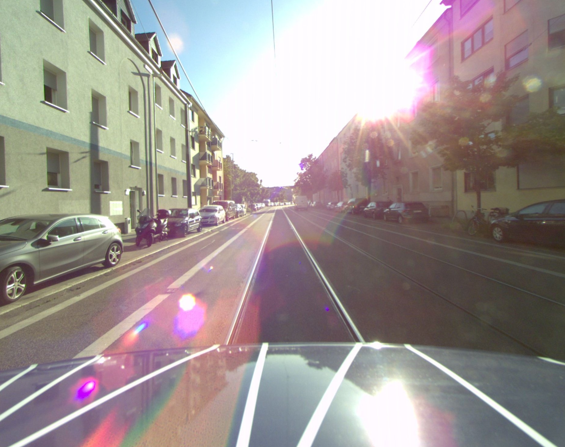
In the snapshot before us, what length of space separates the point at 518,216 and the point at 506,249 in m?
1.16

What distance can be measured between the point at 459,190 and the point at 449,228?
21.2 feet

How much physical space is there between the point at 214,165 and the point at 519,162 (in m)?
29.3

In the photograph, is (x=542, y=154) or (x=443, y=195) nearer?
(x=542, y=154)

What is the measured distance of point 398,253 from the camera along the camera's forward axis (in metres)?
8.81

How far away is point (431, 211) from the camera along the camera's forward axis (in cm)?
2112

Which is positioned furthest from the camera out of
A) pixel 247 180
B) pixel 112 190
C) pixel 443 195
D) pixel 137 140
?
pixel 247 180

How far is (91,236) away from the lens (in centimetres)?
623

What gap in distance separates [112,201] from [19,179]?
190 inches

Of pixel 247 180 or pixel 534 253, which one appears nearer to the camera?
pixel 534 253

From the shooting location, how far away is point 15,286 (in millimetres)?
4560

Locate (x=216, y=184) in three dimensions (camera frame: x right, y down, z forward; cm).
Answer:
(-846, -502, 3437)

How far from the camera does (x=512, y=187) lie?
14.5 meters

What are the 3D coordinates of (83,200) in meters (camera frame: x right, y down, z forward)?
(-8.33, -0.94, 11.01)

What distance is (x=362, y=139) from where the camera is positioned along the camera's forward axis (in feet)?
92.1

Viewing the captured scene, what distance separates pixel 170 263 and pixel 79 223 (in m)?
2.74

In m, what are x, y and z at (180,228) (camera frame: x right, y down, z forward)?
(-4.88, 0.24, 12.96)

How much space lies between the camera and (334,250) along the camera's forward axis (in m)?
9.35

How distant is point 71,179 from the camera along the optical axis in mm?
10339

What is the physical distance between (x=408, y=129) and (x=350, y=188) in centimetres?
2046

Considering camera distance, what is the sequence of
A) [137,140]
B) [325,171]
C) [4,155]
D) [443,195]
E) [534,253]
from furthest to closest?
[325,171] > [443,195] > [137,140] > [534,253] > [4,155]

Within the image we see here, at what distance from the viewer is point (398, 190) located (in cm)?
2832
